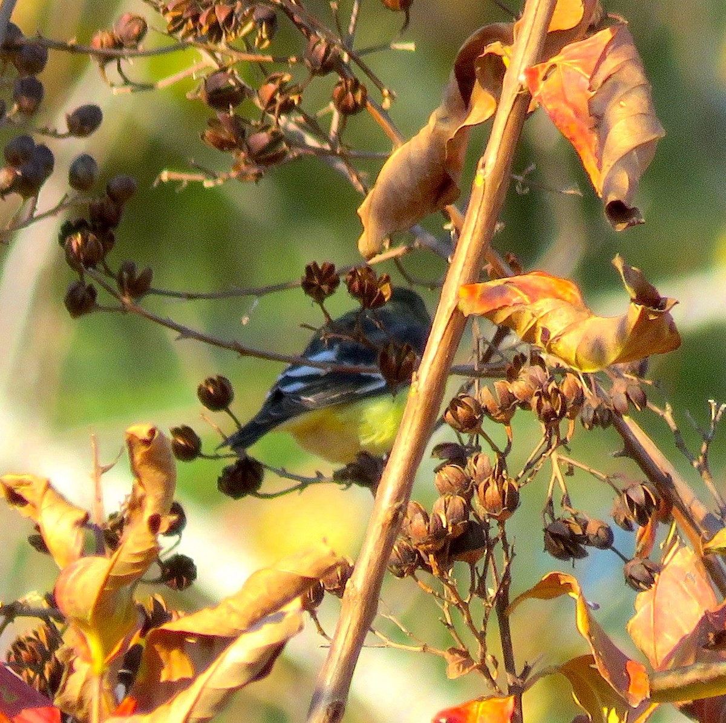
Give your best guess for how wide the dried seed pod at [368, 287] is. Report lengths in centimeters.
1
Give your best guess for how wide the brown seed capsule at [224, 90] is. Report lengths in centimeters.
1
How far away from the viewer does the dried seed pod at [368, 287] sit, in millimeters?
350
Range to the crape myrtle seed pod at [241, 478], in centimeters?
38
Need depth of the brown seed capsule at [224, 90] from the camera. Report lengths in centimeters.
37
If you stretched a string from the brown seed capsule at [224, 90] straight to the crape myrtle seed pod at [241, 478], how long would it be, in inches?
4
